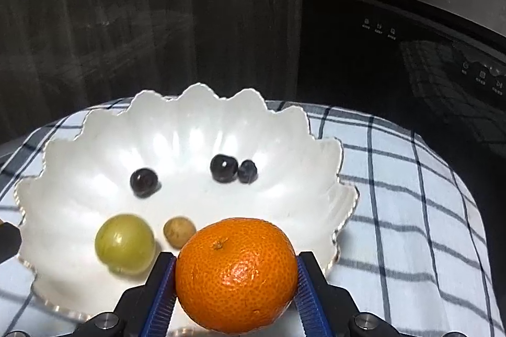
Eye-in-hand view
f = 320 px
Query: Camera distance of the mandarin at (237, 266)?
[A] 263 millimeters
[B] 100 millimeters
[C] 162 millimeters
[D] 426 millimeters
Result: B
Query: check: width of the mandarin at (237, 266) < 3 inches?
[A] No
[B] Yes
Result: B
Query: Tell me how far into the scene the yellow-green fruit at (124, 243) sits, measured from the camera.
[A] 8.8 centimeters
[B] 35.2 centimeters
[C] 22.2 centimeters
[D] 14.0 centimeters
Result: C
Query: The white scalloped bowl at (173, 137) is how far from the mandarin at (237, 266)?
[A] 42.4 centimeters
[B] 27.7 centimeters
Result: B
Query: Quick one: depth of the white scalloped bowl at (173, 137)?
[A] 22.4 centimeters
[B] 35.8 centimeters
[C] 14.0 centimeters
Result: B
